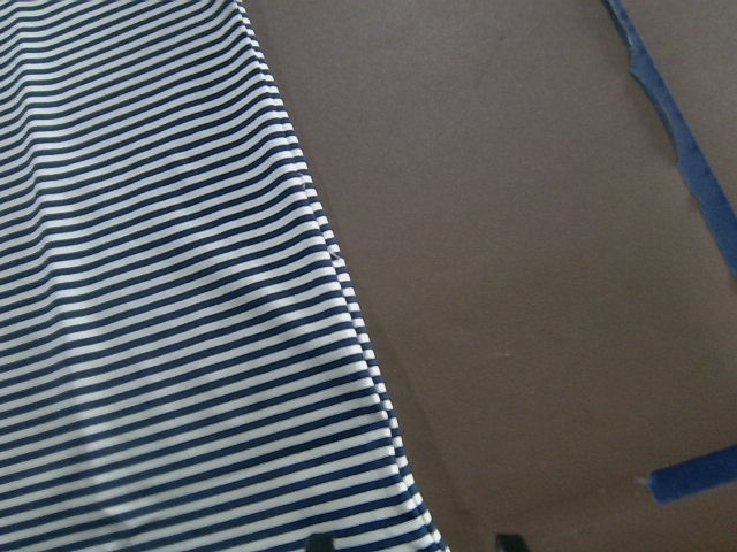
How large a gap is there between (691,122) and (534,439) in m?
0.131

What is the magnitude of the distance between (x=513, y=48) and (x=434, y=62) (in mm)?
32

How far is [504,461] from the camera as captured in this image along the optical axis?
7.26 inches

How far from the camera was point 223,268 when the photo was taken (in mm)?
213

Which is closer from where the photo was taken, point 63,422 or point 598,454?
point 598,454

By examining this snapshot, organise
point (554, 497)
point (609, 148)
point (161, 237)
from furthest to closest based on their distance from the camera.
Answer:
point (161, 237) > point (609, 148) > point (554, 497)

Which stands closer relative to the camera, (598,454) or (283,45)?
(598,454)

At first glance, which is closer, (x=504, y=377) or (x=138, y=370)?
(x=504, y=377)

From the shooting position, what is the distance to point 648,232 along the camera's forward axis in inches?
7.56

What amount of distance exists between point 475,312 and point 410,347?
0.089 ft

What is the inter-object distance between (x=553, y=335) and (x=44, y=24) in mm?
273

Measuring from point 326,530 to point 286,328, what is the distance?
7.3cm

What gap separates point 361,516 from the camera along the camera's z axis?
18.4 cm

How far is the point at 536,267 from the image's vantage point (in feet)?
0.644

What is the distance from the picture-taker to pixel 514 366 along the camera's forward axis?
190 mm

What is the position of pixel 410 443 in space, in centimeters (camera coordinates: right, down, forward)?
(1.5, 6.1, 19.1)

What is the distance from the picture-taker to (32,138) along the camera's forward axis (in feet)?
0.781

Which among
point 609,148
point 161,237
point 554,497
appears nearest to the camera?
point 554,497

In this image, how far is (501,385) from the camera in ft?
0.622

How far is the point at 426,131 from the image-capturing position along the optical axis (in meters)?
0.215

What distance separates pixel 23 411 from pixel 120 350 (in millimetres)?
48

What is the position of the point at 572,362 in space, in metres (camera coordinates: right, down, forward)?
(0.071, 0.031, 0.187)

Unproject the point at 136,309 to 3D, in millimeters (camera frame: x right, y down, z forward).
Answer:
(-95, 15, 217)
